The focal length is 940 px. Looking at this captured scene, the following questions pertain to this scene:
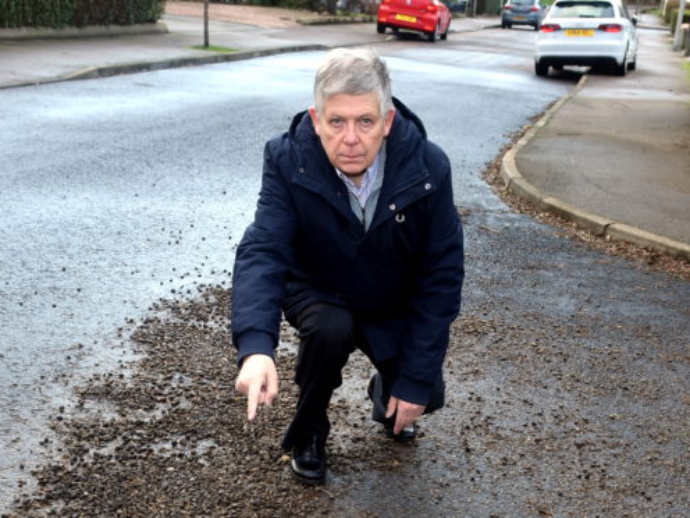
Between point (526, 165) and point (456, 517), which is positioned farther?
point (526, 165)

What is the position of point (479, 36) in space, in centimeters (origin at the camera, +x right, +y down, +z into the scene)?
(544, -899, 3780)

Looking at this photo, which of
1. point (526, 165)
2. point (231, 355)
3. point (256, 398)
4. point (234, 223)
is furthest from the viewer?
point (526, 165)

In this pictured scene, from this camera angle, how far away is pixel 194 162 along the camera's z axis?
8.82 m

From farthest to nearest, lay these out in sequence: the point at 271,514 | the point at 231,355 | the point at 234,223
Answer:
the point at 234,223
the point at 231,355
the point at 271,514

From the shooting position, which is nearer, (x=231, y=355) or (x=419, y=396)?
(x=419, y=396)

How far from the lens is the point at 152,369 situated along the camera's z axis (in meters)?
4.13

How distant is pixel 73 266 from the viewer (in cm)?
556

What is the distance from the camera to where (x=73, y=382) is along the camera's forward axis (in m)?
3.98

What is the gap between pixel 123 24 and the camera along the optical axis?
2255 cm

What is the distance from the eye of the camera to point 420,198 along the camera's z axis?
3024 millimetres

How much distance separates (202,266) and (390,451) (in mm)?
2502

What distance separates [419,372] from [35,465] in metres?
1.36

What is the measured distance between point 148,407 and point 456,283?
1.39 meters

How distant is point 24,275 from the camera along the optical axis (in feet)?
17.5

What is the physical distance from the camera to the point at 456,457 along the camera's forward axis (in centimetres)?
352

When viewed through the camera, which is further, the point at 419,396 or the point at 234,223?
the point at 234,223

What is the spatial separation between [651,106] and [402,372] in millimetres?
13457

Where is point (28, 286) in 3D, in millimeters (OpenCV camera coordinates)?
(-1730, 148, 5172)

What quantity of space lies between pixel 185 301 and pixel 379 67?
8.35 feet

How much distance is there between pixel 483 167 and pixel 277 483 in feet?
22.8

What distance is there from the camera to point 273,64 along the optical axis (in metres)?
19.1

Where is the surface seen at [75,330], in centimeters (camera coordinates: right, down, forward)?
(-131, 35, 459)
